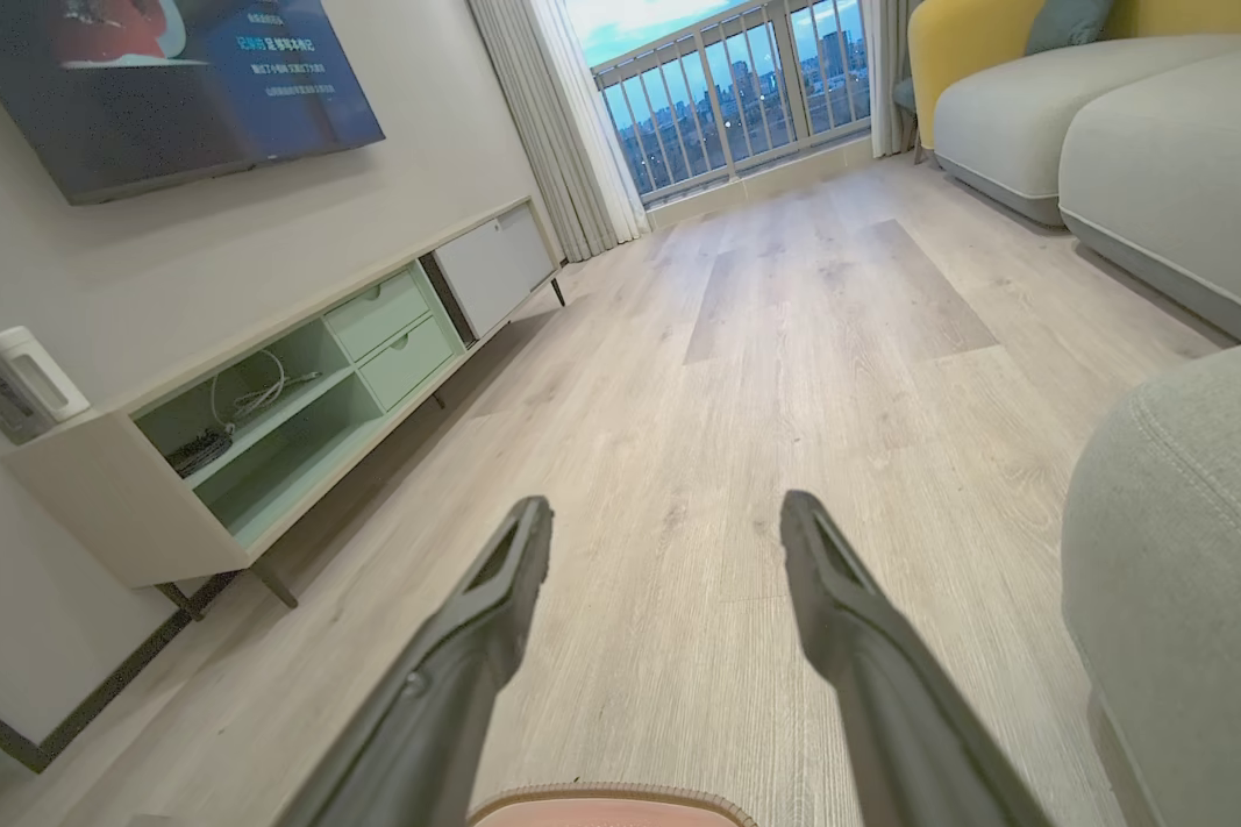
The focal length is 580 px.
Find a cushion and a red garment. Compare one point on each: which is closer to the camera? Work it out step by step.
Cushion: pixel (1005, 112), depth ≈ 166.1 cm
Red garment: pixel (121, 36), depth ≈ 135.8 cm
Comparison: 135.8 < 166.1
Closer to the camera: red garment
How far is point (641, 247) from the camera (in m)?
3.571
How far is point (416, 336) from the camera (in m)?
1.780
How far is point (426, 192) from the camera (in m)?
2.576
